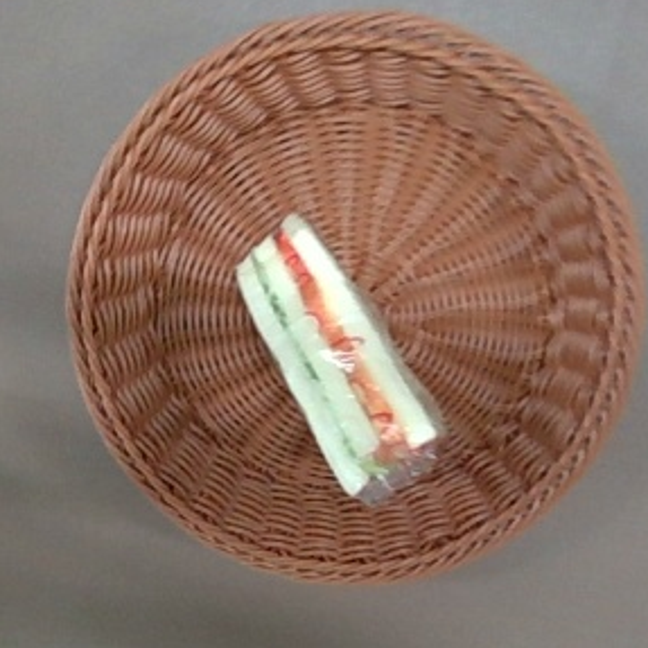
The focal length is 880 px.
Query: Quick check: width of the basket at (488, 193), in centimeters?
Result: 29.0 centimeters.
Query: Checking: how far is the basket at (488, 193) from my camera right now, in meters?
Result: 0.464 meters.
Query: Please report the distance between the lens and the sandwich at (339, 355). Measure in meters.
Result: 0.411 meters.
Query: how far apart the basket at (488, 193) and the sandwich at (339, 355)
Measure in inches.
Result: 5.3 inches.
